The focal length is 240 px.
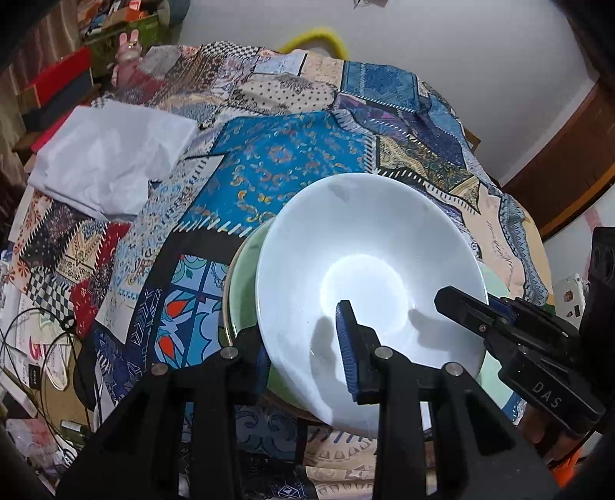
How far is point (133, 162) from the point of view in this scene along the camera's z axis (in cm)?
35.9

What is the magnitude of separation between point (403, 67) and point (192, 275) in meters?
1.682

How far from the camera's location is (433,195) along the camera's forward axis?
1.055 feet

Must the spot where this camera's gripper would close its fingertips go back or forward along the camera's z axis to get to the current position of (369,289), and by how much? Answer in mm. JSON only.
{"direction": "forward", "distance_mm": 23}

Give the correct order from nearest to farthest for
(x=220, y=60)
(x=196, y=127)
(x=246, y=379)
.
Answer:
(x=246, y=379) → (x=196, y=127) → (x=220, y=60)

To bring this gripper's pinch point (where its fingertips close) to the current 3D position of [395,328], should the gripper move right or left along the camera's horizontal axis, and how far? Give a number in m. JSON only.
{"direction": "right", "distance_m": 0.059}

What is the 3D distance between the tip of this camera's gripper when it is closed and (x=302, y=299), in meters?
0.007

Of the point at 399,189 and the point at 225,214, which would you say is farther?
the point at 225,214

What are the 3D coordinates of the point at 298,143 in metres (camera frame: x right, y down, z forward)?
(-0.014, -0.140, 0.293)

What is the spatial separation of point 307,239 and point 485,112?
2081 mm

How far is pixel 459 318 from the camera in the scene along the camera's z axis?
0.383 feet

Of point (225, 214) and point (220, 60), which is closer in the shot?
point (225, 214)

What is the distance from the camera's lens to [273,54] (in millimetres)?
651

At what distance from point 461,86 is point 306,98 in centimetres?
151.0

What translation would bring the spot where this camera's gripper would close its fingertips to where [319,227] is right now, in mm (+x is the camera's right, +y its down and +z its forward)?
(6, -47, 5)

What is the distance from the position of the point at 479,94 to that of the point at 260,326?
79.63 inches

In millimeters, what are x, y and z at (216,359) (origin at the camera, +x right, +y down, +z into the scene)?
(-33, 39, 73)

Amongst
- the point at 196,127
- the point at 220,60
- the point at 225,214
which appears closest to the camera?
the point at 225,214

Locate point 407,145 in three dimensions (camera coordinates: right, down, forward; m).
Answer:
(0.171, -0.179, 0.358)

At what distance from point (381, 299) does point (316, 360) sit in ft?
0.207

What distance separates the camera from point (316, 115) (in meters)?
0.316

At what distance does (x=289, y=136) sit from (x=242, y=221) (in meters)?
0.152

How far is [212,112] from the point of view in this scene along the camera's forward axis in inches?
19.08

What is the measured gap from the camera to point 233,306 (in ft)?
0.425

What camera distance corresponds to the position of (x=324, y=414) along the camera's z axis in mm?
80

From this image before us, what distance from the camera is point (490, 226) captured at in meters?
0.360

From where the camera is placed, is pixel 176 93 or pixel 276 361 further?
pixel 176 93
